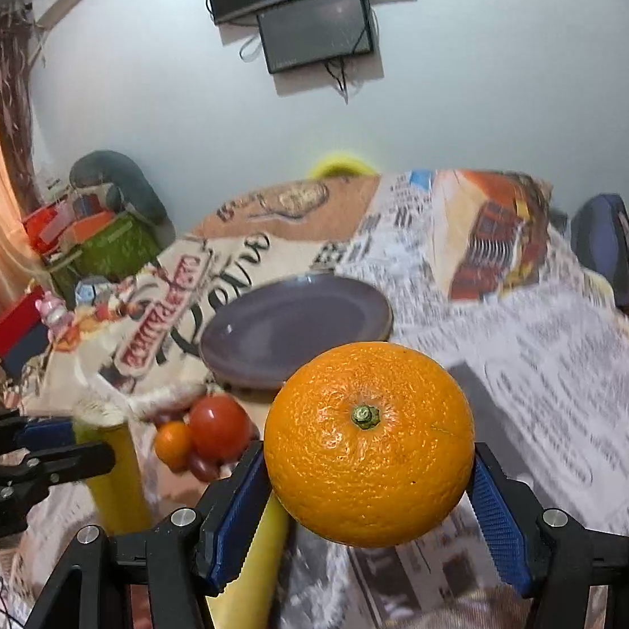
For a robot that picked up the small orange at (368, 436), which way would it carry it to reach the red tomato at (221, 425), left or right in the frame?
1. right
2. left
2
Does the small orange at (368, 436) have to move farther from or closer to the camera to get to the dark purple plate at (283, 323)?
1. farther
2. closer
1
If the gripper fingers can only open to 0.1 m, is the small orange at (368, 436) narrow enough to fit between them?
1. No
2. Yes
2
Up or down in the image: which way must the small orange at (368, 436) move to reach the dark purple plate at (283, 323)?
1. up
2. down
1
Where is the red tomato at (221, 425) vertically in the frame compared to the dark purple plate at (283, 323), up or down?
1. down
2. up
1
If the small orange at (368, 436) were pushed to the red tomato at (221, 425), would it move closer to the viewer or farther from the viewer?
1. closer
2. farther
2
